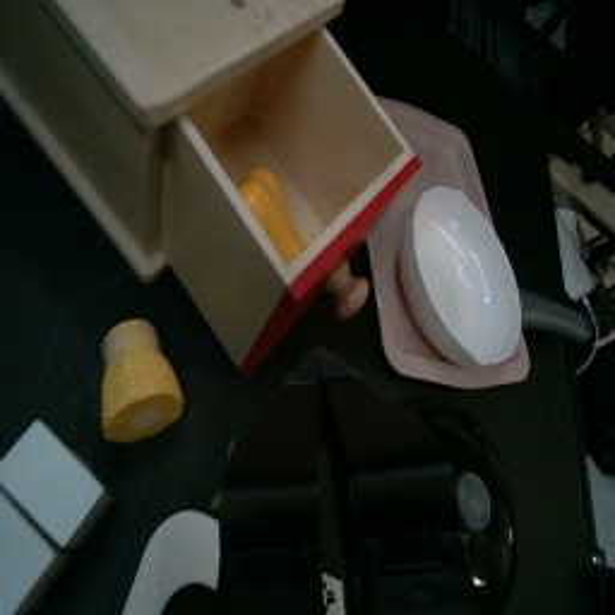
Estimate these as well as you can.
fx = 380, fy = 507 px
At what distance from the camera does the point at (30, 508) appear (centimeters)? Looks like 15.0 centimeters.
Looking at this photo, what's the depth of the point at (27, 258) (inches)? The depth is 8.6 inches.
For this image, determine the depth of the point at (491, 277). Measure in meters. Around 0.340 meters.
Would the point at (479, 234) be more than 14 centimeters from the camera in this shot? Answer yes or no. yes
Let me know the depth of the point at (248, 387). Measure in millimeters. 242 millimeters.
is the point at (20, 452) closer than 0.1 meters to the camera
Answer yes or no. no
